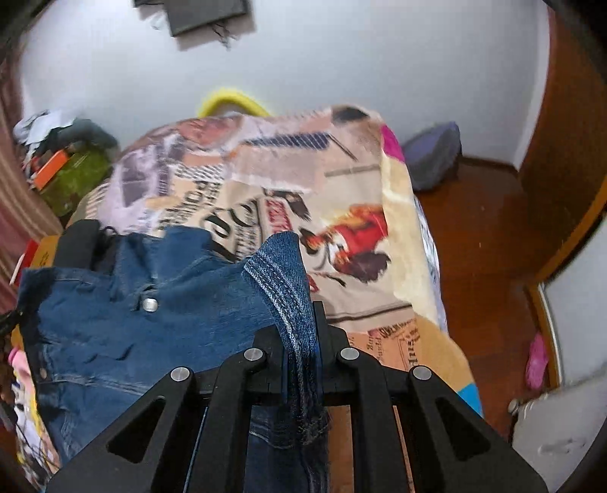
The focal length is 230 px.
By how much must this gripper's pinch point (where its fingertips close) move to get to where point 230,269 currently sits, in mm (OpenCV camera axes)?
(-65, -19, 94)

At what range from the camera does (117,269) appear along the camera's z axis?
264mm

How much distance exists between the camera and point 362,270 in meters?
0.36

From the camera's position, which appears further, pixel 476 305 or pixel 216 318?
pixel 476 305

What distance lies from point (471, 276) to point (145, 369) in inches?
43.78

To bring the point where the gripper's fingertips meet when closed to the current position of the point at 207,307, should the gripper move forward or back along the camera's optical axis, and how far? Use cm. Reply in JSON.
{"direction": "forward", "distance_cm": 8.6}

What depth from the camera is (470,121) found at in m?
1.02

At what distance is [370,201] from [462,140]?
4.468 ft

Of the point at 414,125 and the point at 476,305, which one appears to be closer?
the point at 476,305

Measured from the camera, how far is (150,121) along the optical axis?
107.1 centimetres

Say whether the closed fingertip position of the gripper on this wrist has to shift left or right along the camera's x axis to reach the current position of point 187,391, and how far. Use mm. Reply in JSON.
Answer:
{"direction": "left", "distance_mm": 35}

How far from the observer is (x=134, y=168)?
1.484 ft

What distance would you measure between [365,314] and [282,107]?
1.22 m

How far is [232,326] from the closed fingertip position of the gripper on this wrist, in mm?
97

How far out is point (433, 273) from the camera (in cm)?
44.6

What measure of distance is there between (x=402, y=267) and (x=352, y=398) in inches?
13.07

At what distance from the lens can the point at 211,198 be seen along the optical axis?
44.4 cm

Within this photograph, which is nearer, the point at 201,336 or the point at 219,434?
the point at 219,434

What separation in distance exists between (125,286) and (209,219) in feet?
0.54

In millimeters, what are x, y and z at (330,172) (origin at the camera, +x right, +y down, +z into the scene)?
(75, -171, 480)

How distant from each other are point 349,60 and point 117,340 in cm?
133.9

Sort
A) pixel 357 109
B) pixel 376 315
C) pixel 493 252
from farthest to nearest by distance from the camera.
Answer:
pixel 493 252
pixel 357 109
pixel 376 315

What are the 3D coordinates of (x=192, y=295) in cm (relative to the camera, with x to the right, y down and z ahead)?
(-10.6, 4.4, 22.1)

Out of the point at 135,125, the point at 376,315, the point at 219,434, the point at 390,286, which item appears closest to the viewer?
the point at 219,434

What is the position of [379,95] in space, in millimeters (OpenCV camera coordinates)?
(458, -849, 1006)

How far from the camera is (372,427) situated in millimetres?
46

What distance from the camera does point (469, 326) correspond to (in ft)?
2.24
